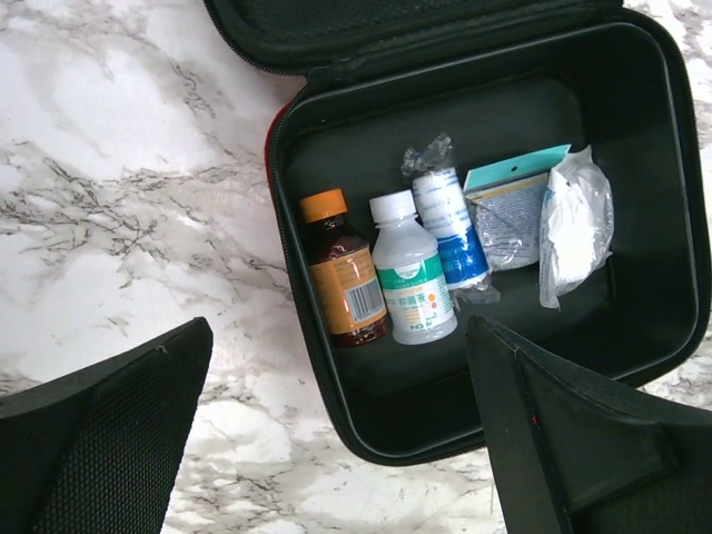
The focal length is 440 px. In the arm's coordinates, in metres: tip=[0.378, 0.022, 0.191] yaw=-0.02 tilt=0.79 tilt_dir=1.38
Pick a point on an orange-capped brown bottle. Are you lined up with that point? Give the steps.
Orange-capped brown bottle: pixel (343, 278)
Going straight down, the gripper lands at: (316, 289)
Gap right in the picture: about 0.019 m
Gap up in the picture: about 0.002 m
Picture right, in the arm's axes = (cos(yaw), sin(yaw)) = (cos(-0.02), sin(-0.02)) = (1.000, -0.020)
Picture up, in the arm's axes = (-sin(yaw), cos(yaw)) = (0.020, 1.000)
Move = gap right * picture right + gap up * picture up = 0.019 * (1.000, -0.020) + 0.002 * (0.020, 1.000) = (0.019, 0.002) m
Goal = tip + move = (0.378, 0.022) + (0.019, 0.002) = (0.397, 0.024) m
Distance to move = sqrt(0.019^2 + 0.002^2) = 0.019 m
Lined up (within 0.02 m)? 0.019 < 0.02, so yes
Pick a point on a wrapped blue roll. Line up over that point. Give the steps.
Wrapped blue roll: pixel (447, 223)
Going straight down, the gripper lands at: (316, 289)
Gap right in the picture: about 0.091 m
Gap up in the picture: about 0.037 m
Picture right, in the arm's axes = (cos(yaw), sin(yaw)) = (cos(-0.02), sin(-0.02)) = (1.000, -0.020)
Picture up, in the arm's axes = (-sin(yaw), cos(yaw)) = (0.020, 1.000)
Move = gap right * picture right + gap up * picture up = 0.091 * (1.000, -0.020) + 0.037 * (0.020, 1.000) = (0.092, 0.035) m
Goal = tip + move = (0.378, 0.022) + (0.092, 0.035) = (0.470, 0.057) m
Distance to move = sqrt(0.092^2 + 0.035^2) = 0.098 m
Already lined up (within 0.02 m)? 0.098 >= 0.02, so no
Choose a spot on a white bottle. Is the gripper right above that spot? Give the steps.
White bottle: pixel (412, 276)
Going straight down, the gripper lands at: (316, 289)
Gap right in the picture: about 0.063 m
Gap up in the picture: about 0.003 m
Picture right, in the arm's axes = (cos(yaw), sin(yaw)) = (cos(-0.02), sin(-0.02)) = (1.000, -0.020)
Picture up, in the arm's axes = (-sin(yaw), cos(yaw)) = (0.020, 1.000)
Move = gap right * picture right + gap up * picture up = 0.063 * (1.000, -0.020) + 0.003 * (0.020, 1.000) = (0.063, 0.002) m
Goal = tip + move = (0.378, 0.022) + (0.063, 0.002) = (0.441, 0.024) m
Distance to move = sqrt(0.063^2 + 0.002^2) = 0.063 m
Lined up (within 0.02 m)? 0.063 >= 0.02, so no
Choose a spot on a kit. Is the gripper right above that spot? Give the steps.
Kit: pixel (623, 100)
Going straight down, the gripper lands at: (316, 289)
Gap right in the picture: about 0.212 m
Gap up in the picture: about 0.120 m
Picture right, in the arm's axes = (cos(yaw), sin(yaw)) = (cos(-0.02), sin(-0.02)) = (1.000, -0.020)
Picture up, in the arm's axes = (-sin(yaw), cos(yaw)) = (0.020, 1.000)
Move = gap right * picture right + gap up * picture up = 0.212 * (1.000, -0.020) + 0.120 * (0.020, 1.000) = (0.214, 0.116) m
Goal = tip + move = (0.378, 0.022) + (0.214, 0.116) = (0.592, 0.138) m
Distance to move = sqrt(0.214^2 + 0.116^2) = 0.243 m
Lined up (within 0.02 m)? 0.243 >= 0.02, so no
